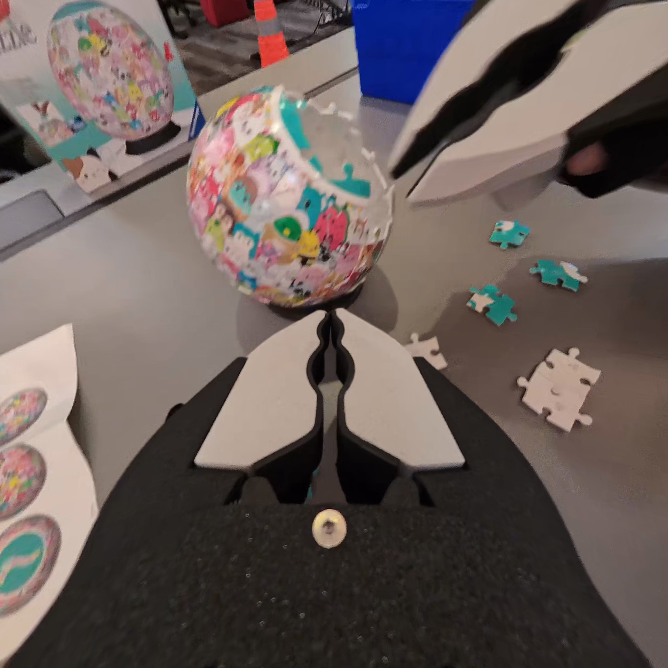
Input: Of the two, the spot at pixel x=21, y=170 and the spot at pixel x=418, y=221, which one is farther back?
Output: spot at pixel x=21, y=170
Input: how far the spot at pixel x=208, y=69 from the spot at pixel x=575, y=405
In mm, please.
Output: 3508
Input: Which is farther from the spot the photo was taken from, the spot at pixel x=629, y=443 or the spot at pixel x=365, y=137?
Output: spot at pixel x=365, y=137
Input: How far does the spot at pixel x=418, y=221 sit from the spot at pixel x=292, y=289? In mm, please.
Output: 177
Input: Distance of the spot at pixel x=208, y=69 from the lens? In mm, please.
Output: 2453
